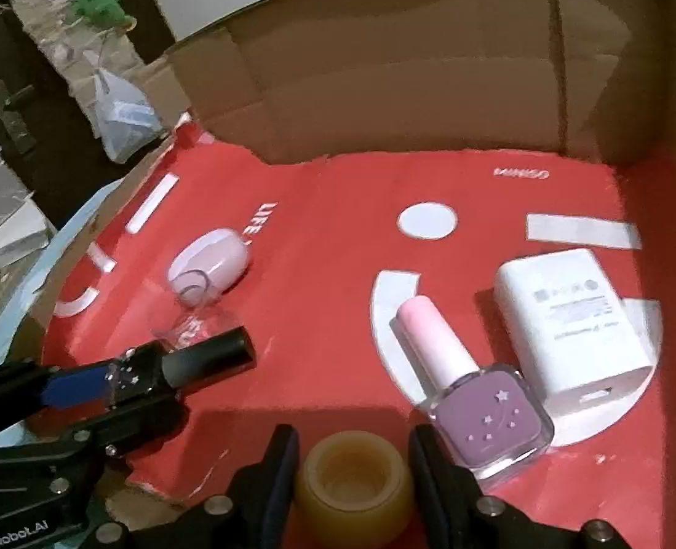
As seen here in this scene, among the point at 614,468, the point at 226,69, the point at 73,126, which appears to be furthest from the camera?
the point at 73,126

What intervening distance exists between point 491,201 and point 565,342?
0.390 feet

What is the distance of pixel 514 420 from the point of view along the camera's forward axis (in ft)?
0.334

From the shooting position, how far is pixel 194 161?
0.961 feet

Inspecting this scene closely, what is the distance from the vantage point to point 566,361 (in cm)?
10.3

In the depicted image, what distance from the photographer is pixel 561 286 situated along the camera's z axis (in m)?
0.124

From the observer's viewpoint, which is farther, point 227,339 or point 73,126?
point 73,126

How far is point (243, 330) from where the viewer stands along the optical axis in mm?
160

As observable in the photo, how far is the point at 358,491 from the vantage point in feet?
0.296

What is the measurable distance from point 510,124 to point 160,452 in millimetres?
278

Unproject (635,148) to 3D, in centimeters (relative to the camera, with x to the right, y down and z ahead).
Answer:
(19.1, -9.4, 18.1)

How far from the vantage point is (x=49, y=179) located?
846 millimetres

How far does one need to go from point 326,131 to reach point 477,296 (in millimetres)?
181

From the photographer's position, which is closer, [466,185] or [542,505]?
[542,505]

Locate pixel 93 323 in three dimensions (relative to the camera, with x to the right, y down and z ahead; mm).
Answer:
(-163, 25, 212)

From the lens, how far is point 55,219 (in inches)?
34.23

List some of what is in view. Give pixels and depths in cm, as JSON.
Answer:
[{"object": "purple polish bottle", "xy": [475, 399], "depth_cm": 11.1}, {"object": "amber jar", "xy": [355, 489], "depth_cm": 9.1}, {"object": "white charger", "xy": [576, 326], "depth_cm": 11.1}]

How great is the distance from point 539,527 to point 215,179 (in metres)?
0.304
